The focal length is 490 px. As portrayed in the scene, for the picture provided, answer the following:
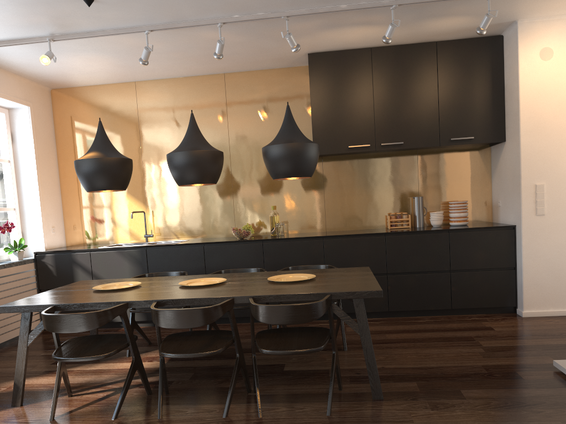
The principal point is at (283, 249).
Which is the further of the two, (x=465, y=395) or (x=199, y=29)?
(x=199, y=29)

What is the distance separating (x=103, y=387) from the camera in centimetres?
351

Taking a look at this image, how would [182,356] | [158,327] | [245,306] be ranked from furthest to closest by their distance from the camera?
[245,306]
[158,327]
[182,356]

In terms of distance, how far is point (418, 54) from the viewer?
4.97 metres

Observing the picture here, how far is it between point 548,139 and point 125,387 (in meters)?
4.24

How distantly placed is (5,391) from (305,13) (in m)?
3.69

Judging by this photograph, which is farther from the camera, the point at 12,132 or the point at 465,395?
the point at 12,132

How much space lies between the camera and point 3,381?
3782 mm

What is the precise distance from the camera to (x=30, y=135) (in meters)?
5.46

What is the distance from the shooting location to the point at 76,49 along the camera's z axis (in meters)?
4.55

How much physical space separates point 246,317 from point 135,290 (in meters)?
1.85

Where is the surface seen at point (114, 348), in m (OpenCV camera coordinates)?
(-1.06, 0.63, 3.08)

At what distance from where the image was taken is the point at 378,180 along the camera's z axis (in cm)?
559

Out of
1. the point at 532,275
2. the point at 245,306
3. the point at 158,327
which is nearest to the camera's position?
the point at 158,327

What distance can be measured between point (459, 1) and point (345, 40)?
1143mm

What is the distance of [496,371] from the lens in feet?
11.0

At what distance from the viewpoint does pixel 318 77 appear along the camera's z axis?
5092 mm

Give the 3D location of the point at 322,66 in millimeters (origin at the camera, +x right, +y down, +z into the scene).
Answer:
(410, -1894, 5077)

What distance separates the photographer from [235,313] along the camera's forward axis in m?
5.18

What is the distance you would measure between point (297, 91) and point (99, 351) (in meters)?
3.77

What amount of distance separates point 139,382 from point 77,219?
3.13m

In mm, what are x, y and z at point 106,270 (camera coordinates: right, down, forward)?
(-1902, 233, 5280)

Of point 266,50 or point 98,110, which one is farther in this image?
point 98,110
